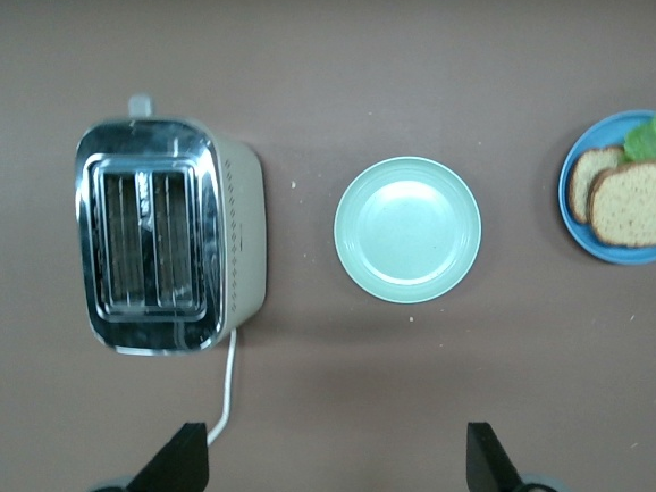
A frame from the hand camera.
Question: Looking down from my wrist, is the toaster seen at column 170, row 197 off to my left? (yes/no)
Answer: yes

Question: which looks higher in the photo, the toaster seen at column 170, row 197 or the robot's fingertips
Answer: The toaster seen at column 170, row 197.

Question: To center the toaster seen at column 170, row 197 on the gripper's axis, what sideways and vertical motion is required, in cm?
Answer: 21.0 cm left, 10.9 cm up.

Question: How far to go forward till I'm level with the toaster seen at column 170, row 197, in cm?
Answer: 33.5 cm forward.

